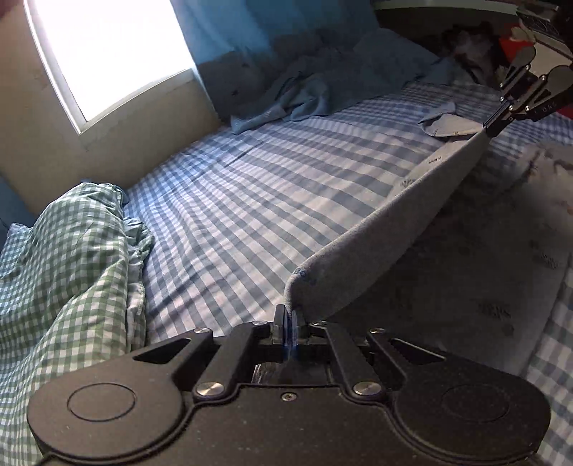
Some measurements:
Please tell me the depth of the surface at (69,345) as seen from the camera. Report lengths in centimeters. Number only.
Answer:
23.2
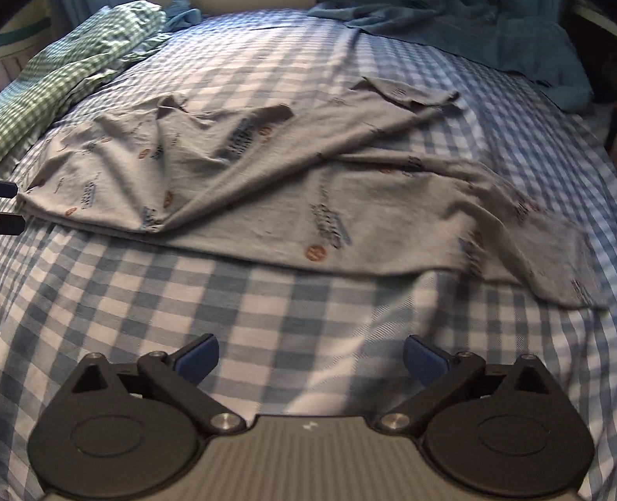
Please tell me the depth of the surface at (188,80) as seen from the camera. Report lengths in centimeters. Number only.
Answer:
43.5
